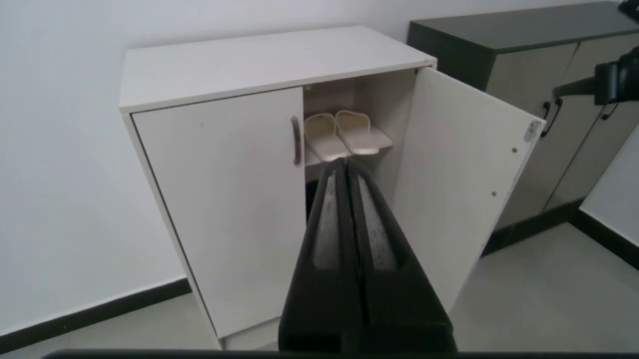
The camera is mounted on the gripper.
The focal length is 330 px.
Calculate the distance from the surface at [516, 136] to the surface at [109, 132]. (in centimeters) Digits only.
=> 78.0
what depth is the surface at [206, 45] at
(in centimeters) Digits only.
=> 64.0
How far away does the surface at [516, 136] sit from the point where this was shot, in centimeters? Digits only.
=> 49.5
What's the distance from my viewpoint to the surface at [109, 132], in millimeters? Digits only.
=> 707
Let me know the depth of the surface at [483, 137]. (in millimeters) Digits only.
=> 549
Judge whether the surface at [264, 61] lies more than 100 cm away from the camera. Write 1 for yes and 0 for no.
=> 0
